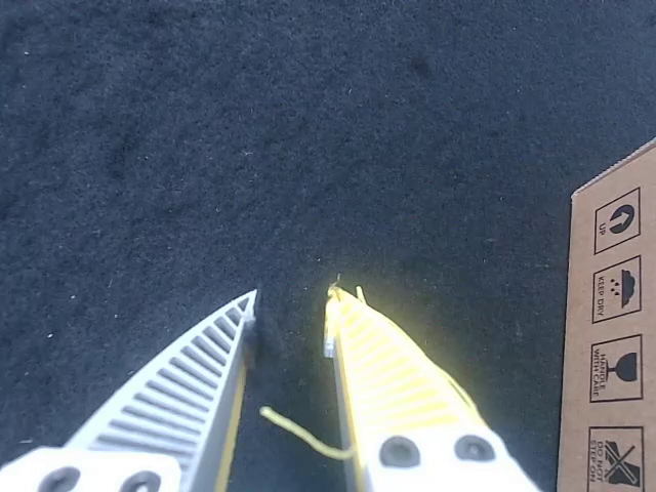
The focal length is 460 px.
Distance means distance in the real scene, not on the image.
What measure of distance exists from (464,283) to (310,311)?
0.231 feet

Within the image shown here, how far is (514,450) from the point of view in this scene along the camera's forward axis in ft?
0.59

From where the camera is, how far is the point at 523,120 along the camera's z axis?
246mm

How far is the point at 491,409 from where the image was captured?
18.5 centimetres

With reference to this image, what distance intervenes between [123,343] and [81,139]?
0.275ft

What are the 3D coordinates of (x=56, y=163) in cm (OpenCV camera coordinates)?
(-10.0, -2.9, 18.1)

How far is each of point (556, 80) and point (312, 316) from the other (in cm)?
19.9

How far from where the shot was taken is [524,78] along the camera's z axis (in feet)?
0.85

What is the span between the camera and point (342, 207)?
20.3cm

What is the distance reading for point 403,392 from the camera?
0.311ft

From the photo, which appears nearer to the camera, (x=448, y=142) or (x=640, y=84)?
(x=448, y=142)

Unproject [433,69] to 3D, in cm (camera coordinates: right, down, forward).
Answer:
(6.1, -8.9, 24.5)

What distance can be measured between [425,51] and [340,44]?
0.155ft

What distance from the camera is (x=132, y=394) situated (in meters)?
0.09

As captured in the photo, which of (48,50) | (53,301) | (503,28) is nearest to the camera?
(53,301)

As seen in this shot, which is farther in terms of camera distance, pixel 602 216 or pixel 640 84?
pixel 640 84

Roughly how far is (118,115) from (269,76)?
6.9 centimetres

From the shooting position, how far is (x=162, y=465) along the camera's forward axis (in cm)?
6.7

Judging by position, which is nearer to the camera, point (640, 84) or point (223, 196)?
point (223, 196)

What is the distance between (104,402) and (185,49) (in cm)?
15.2

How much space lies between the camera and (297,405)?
170mm

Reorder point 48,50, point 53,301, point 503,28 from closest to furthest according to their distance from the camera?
point 53,301
point 48,50
point 503,28

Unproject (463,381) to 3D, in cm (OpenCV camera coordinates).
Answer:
(5.9, 5.7, 18.7)
